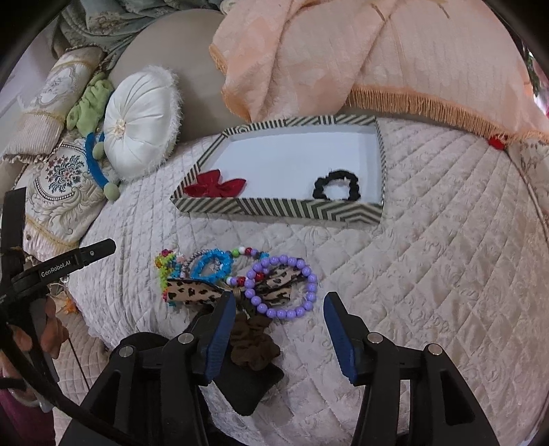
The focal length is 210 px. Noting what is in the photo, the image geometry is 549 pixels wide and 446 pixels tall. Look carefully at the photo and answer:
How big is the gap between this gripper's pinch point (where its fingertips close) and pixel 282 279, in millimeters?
78

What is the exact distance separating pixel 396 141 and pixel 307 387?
39.1cm

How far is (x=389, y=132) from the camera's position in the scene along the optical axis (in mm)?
323

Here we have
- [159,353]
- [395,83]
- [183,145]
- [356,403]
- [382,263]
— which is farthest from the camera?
[183,145]

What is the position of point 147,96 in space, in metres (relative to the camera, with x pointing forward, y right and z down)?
(0.398, -0.357, -0.408)

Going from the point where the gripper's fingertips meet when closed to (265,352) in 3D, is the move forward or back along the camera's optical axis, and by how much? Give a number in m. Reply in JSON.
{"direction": "forward", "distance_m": 0.029}

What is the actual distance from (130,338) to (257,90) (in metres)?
0.537

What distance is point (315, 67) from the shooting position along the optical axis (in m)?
0.317

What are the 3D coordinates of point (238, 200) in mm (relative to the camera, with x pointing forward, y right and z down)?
(267, -49, -55)

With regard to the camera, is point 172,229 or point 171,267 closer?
point 171,267

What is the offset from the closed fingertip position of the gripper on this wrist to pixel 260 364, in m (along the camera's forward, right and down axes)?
(0.022, -0.014, 0.061)

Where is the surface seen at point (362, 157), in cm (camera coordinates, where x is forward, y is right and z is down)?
(29.6, 13.7, -13.5)

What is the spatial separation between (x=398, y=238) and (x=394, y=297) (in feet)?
0.228

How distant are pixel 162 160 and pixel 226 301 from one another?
0.573 m

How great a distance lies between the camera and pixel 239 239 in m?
0.276

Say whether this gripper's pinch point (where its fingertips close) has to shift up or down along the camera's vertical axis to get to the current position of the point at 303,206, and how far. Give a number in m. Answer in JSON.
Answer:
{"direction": "up", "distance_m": 0.078}

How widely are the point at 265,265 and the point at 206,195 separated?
0.615ft

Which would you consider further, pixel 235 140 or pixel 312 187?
pixel 235 140

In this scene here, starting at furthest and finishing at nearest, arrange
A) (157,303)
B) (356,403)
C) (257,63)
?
1. (257,63)
2. (157,303)
3. (356,403)

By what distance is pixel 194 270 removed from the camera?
0.826 feet

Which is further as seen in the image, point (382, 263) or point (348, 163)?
point (348, 163)

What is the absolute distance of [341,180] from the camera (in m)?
0.280

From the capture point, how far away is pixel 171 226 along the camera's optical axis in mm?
341

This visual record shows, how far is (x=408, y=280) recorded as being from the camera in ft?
0.589

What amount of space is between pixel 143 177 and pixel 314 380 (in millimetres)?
682

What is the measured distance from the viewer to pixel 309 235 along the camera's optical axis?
248 millimetres

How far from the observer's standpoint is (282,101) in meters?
0.412
